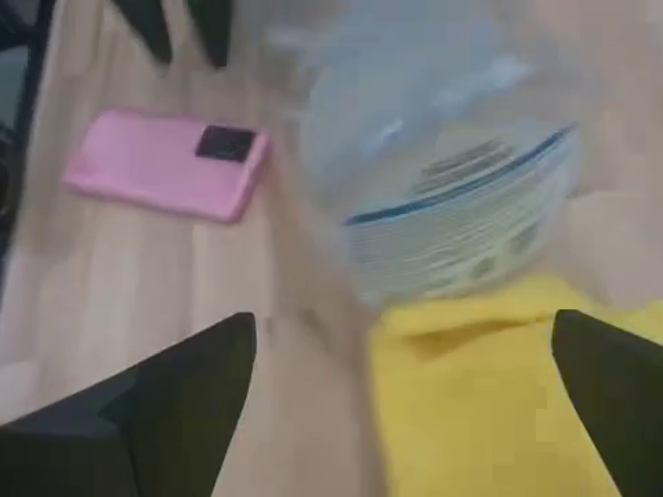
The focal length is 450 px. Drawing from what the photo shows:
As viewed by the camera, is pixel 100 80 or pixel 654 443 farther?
pixel 100 80

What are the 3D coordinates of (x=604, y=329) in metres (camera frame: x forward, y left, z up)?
(0.089, -0.057, -0.017)

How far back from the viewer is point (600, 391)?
0.278 ft

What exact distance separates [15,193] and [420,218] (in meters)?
0.287

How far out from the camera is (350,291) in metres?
0.242

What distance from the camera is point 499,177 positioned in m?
0.247

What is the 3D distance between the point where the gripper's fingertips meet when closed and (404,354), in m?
0.107

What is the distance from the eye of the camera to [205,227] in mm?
291

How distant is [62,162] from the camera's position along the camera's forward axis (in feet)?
1.175

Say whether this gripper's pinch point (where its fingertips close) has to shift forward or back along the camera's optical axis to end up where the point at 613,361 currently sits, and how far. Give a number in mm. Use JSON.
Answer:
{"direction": "back", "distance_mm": 27}

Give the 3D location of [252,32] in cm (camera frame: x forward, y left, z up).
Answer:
(36.0, 6.3, 17.2)

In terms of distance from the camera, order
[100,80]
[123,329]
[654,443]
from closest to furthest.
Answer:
[654,443] < [123,329] < [100,80]

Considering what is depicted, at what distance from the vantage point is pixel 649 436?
7.2 cm

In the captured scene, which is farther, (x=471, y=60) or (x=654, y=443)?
(x=471, y=60)

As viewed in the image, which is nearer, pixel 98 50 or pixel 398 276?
pixel 398 276

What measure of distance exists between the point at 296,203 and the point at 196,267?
2.83 inches

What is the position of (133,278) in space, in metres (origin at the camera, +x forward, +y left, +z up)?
(0.290, 0.124, -0.019)

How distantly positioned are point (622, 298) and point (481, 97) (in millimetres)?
145

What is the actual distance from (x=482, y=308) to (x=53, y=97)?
1.291 ft

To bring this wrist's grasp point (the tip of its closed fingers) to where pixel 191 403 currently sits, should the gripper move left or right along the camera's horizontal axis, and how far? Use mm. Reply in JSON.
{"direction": "left", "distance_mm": 41}

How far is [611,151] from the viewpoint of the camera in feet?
0.771

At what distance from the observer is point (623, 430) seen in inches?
3.08

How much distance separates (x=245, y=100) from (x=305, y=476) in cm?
25.2

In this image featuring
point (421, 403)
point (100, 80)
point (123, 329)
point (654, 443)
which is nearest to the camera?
point (654, 443)

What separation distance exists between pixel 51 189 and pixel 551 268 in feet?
1.143

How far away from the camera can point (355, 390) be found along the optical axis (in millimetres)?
218

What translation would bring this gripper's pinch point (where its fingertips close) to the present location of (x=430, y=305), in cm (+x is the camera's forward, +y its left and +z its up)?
(11.2, -3.1, -0.9)
